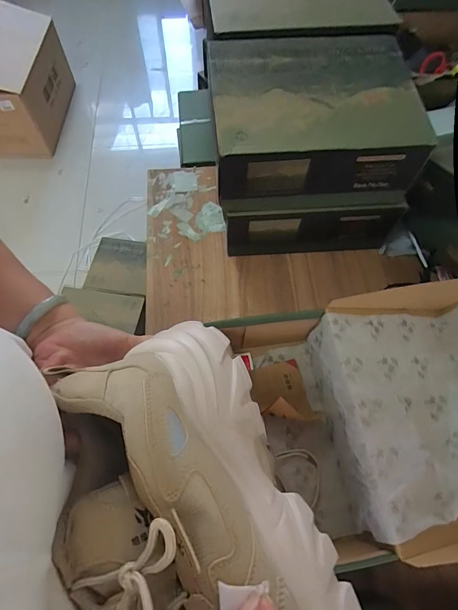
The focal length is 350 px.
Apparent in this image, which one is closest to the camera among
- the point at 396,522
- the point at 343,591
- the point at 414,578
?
the point at 343,591

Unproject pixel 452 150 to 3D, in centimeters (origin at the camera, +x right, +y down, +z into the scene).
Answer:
(39.2, -27.2, 62.2)

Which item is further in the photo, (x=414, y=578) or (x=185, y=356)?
(x=414, y=578)

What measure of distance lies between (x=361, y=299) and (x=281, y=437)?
0.848ft

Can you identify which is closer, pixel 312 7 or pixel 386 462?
pixel 386 462

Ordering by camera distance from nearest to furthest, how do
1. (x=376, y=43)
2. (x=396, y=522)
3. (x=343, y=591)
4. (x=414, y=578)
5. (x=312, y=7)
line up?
(x=343, y=591) < (x=396, y=522) < (x=414, y=578) < (x=376, y=43) < (x=312, y=7)

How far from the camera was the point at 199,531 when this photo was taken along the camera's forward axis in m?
0.200

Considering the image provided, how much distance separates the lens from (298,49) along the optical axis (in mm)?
602

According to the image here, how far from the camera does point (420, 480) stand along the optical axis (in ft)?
1.471

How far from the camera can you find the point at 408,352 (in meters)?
0.563

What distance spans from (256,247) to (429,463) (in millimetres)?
454

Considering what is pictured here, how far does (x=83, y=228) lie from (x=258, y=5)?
4.616 feet

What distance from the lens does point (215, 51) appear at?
60.2 centimetres

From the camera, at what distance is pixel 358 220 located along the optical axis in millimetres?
665

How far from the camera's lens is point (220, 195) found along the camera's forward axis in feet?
1.898

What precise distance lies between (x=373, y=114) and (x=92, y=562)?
0.654 metres

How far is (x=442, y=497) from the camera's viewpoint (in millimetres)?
448

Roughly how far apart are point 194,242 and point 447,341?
0.504 m

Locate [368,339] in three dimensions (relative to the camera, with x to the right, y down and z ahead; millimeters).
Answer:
(213, 52, 541)

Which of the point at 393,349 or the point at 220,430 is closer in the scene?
the point at 220,430

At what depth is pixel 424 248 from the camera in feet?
2.454

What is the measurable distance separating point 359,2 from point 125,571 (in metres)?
0.962

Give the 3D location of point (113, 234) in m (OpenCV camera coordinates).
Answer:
(-0.565, -0.348, 1.737)
